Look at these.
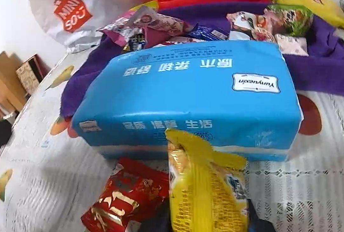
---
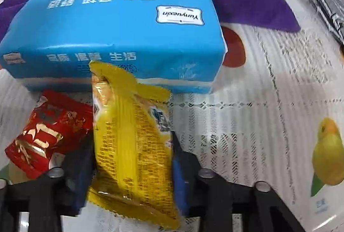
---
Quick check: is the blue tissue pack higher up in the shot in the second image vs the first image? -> yes
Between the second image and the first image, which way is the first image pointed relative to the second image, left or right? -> left
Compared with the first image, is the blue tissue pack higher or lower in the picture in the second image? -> higher
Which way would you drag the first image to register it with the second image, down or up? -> up
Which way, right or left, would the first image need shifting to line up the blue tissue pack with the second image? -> left
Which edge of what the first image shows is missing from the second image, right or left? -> left
